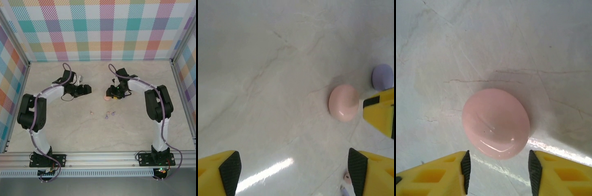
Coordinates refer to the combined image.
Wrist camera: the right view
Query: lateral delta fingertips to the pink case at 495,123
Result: Close to 0.2 cm to the left.
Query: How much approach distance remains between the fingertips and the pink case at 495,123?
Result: It's 1.2 cm.
